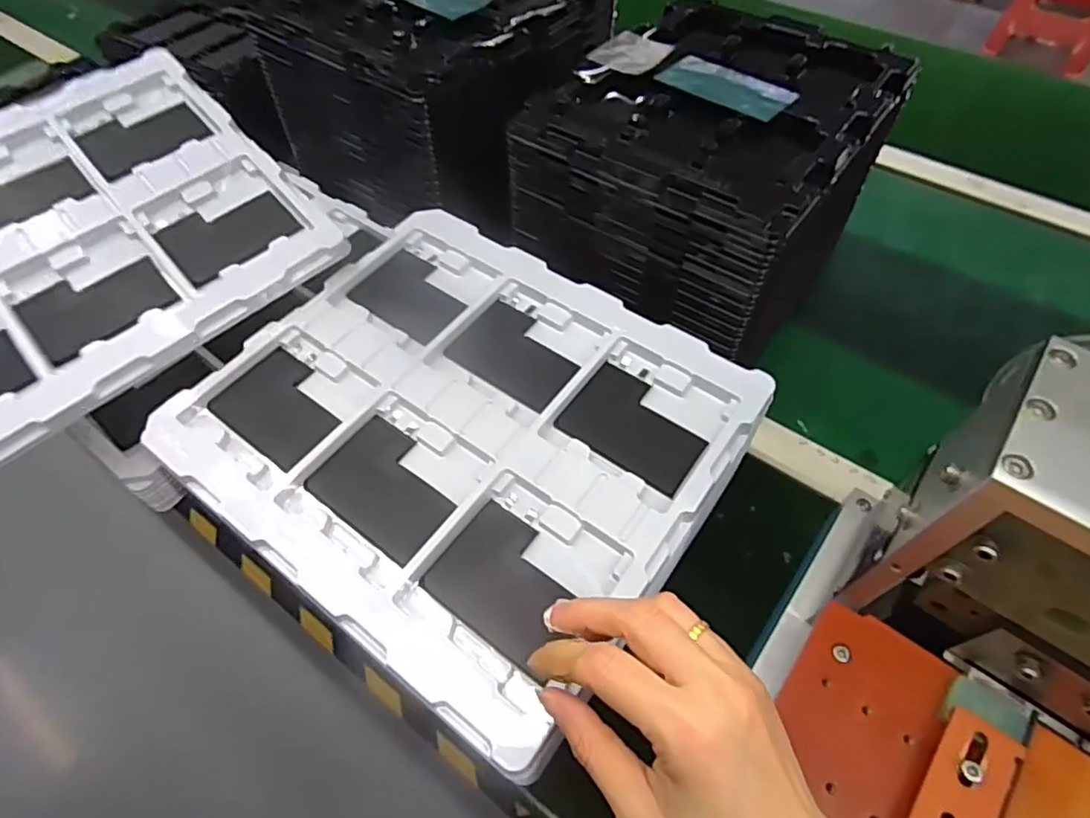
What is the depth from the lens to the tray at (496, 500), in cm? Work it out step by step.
Opposite edges: (258, 332), (657, 589)
Real size across the view: about 31.0 cm
Apparent size = sqrt((657 - 258)^2 + (589 - 332)^2) = 475 px
Focal length: about 590 px
Depth = focal length * real size / apparent size = 590 * 31.0 / 475 = 38.5 cm
